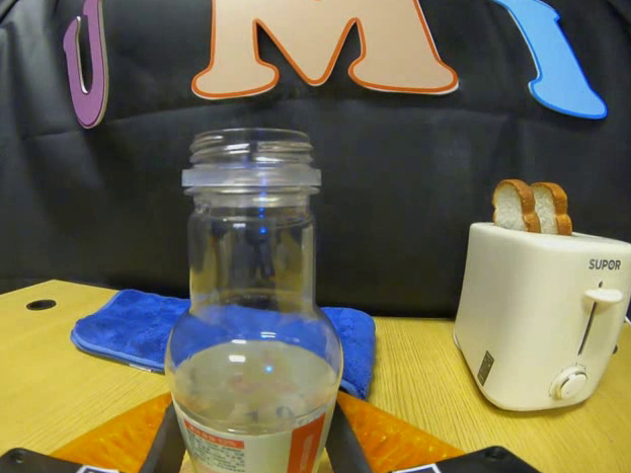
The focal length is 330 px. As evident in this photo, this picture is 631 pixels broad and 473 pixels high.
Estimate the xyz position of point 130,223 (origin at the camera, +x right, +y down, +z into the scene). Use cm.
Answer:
(-31.0, -2.9, 47.9)

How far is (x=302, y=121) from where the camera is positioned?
1.315 feet

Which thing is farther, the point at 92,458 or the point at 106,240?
the point at 106,240

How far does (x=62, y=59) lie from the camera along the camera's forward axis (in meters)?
0.43

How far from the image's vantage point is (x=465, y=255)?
41.2cm

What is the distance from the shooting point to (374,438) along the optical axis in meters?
0.09

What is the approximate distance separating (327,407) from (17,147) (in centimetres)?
85.1

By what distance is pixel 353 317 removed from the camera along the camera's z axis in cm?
35.6

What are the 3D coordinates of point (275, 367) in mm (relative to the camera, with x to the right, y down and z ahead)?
(-9, 39, 79)

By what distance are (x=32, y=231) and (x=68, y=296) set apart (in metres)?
0.23

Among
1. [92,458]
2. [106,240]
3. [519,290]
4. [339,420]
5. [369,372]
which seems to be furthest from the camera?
[106,240]

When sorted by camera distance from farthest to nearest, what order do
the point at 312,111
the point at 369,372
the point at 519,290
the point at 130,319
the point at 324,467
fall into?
the point at 312,111 → the point at 130,319 → the point at 369,372 → the point at 519,290 → the point at 324,467

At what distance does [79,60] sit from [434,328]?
0.81 metres

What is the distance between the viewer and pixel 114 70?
409 mm

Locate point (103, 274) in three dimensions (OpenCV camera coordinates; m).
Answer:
(-0.405, 0.081, 0.521)

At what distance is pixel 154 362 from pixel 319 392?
25.4cm

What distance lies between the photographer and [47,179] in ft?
1.60

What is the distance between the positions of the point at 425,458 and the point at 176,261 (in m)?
0.49

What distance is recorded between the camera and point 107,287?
1.732ft

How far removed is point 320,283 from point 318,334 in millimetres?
368

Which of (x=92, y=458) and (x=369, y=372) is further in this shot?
(x=369, y=372)

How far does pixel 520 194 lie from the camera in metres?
0.25
